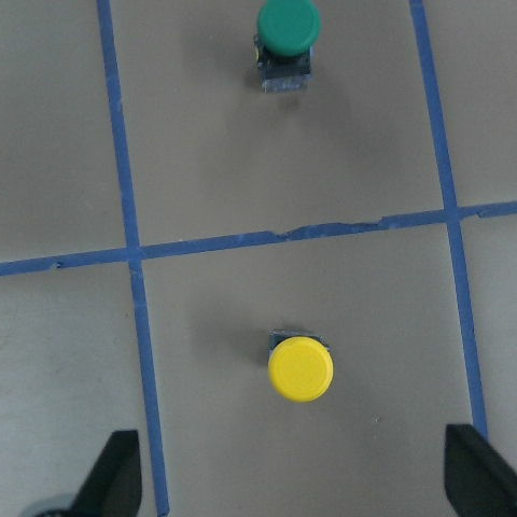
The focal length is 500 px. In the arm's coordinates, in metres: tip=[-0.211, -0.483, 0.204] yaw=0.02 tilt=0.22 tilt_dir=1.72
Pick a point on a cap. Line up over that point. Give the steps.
Cap: pixel (301, 365)
Going straight down, the gripper lands at: (280, 380)
Error right in the image: about 0.012 m
Error up in the image: about 0.009 m
Image right, in the arm's axes = (cos(yaw), sin(yaw)) = (cos(0.02), sin(0.02)) = (1.000, 0.020)
Image up, in the arm's axes = (-sin(yaw), cos(yaw)) = (-0.020, 1.000)
Move = error right * image right + error up * image up = 0.012 * (1.000, 0.020) + 0.009 * (-0.020, 1.000) = (0.012, 0.009) m
Target = tip + move = (-0.211, -0.483) + (0.012, 0.009) = (-0.199, -0.474) m
Length of the move = sqrt(0.012^2 + 0.009^2) = 0.015 m
Lined up before the move (within 0.02 m)? 0.015 < 0.02, so yes
